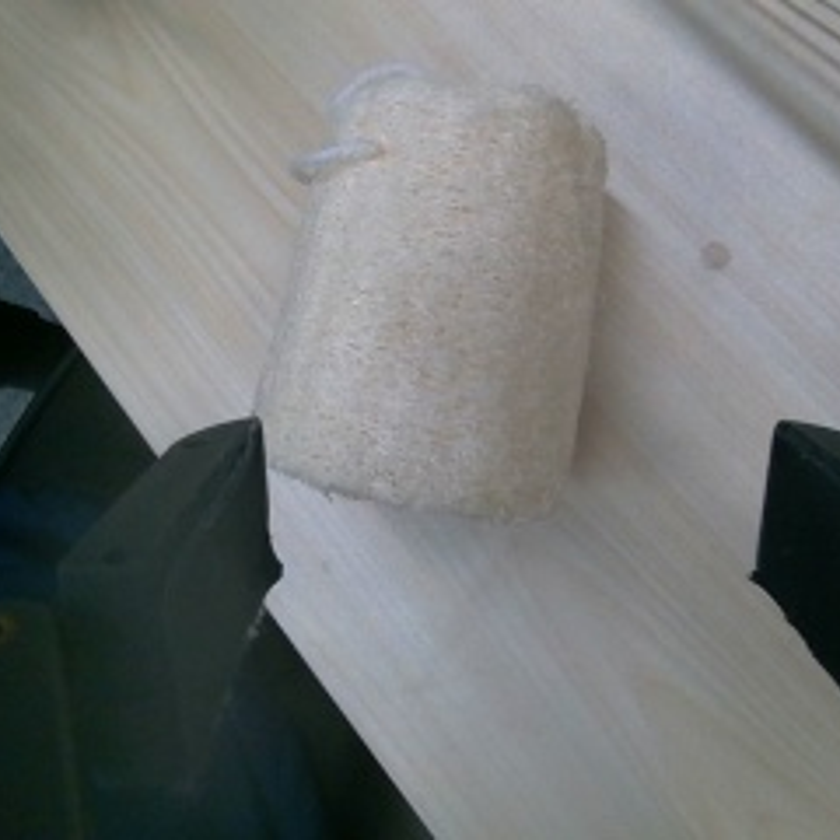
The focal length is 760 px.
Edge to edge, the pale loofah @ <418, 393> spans 5.7 centimeters.
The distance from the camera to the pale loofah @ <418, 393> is 13.4 centimeters.
